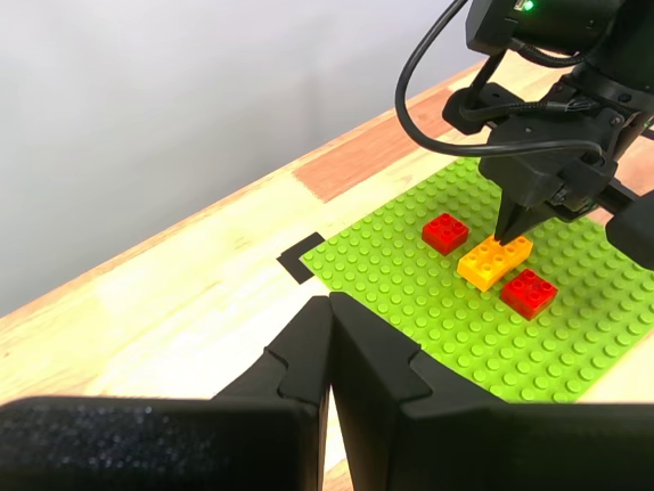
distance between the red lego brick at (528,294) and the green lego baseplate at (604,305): 7.0 cm.
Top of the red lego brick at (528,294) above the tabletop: 2.5 cm.
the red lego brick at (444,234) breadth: 3.6 cm.
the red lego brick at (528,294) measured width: 3.7 cm.
